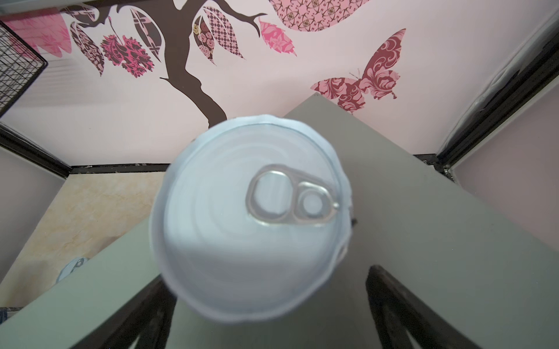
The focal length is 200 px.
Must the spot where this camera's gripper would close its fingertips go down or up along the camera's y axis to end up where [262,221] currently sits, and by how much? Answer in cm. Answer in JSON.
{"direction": "up", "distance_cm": 3.2}

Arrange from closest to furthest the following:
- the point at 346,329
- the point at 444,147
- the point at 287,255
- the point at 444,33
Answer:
the point at 287,255
the point at 346,329
the point at 444,33
the point at 444,147

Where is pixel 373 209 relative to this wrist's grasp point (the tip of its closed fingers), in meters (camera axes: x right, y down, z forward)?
(0.066, -0.024, 0.030)

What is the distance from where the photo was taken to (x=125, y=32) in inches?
13.39

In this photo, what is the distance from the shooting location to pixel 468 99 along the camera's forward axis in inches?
16.62

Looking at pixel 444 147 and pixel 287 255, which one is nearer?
pixel 287 255

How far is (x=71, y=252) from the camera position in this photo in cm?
50.9

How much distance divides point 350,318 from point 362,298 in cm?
1.1

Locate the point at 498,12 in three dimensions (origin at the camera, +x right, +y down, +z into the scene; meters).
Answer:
(0.346, -0.218, 0.298)

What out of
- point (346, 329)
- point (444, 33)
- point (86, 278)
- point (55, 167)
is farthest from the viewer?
point (55, 167)

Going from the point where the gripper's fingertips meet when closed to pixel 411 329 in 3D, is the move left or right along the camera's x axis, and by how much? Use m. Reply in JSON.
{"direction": "right", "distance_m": 0.049}

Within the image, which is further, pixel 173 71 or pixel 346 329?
pixel 173 71

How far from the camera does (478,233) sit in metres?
0.11

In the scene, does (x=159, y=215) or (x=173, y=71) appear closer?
(x=159, y=215)

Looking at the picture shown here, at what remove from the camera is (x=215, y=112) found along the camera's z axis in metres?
0.48

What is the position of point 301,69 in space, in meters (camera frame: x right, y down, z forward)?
(0.059, -0.177, 0.387)

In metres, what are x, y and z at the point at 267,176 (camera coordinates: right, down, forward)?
(-0.002, 0.004, 0.078)

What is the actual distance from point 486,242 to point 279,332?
12.2 cm

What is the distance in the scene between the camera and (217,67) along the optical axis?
1.277 ft

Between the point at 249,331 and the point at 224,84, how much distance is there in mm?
410

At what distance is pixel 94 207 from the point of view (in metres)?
0.57

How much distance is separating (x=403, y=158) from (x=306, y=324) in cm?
11.8

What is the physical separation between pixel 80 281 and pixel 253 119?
149 millimetres

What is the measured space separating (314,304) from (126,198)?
2.119 feet

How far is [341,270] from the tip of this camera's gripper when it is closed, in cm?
4.3

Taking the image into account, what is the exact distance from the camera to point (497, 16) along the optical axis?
0.989ft

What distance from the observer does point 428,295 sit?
0.10m
